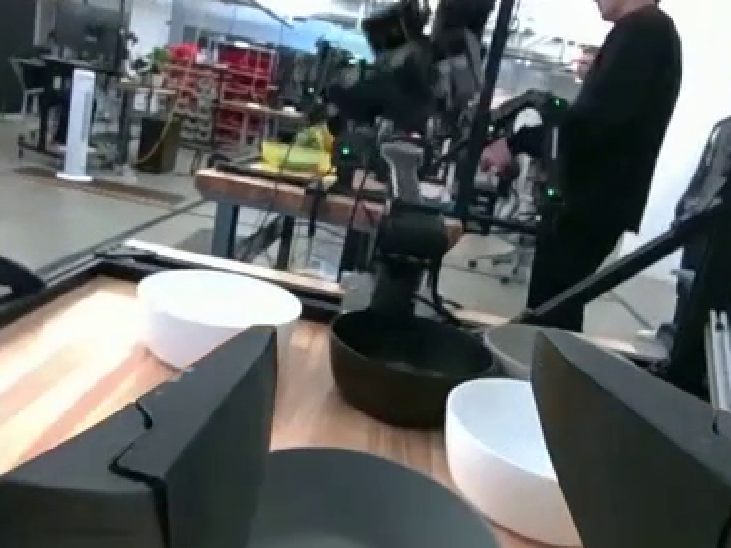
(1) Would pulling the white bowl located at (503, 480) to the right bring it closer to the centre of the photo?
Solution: No.
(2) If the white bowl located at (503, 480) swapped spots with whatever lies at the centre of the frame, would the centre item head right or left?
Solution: Right.
